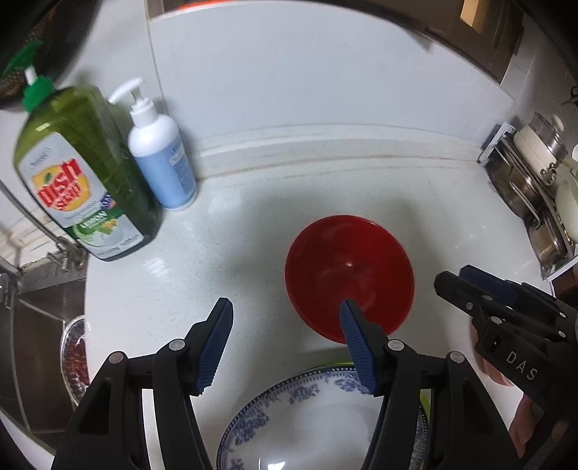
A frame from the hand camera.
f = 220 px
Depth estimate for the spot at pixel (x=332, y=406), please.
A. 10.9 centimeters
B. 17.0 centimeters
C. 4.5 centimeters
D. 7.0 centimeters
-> B
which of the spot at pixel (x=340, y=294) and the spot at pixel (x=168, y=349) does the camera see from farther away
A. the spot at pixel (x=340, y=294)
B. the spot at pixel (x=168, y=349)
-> A
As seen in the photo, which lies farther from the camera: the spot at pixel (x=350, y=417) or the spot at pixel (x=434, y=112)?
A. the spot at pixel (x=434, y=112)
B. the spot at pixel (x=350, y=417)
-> A
